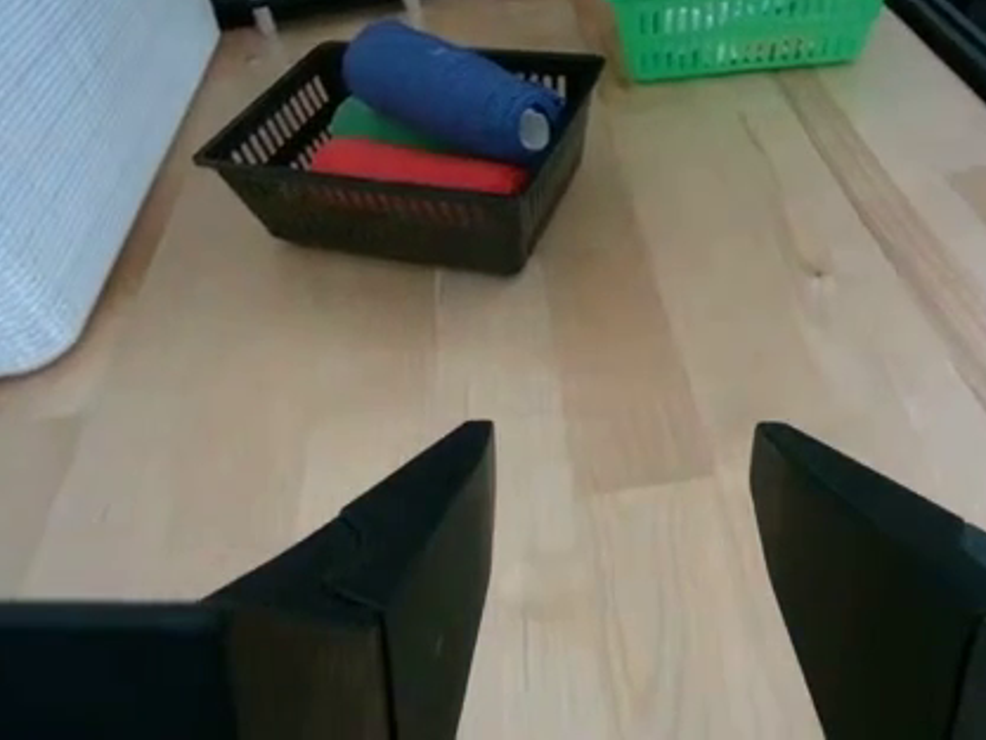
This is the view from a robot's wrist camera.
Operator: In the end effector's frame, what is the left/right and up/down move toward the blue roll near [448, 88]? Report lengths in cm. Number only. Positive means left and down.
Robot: [5.2, -3.8]
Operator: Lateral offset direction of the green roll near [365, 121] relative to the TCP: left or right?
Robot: left
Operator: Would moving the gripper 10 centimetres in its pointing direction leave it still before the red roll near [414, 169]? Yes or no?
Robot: yes
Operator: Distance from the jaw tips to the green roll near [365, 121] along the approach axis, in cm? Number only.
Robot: 27.8
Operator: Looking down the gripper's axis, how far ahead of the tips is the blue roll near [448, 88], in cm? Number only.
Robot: 24.1
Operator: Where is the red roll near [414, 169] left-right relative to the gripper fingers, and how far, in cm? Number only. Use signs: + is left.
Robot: 6.8
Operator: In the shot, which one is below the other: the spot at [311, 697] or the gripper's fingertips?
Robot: the spot at [311, 697]
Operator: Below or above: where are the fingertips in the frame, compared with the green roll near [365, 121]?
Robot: below
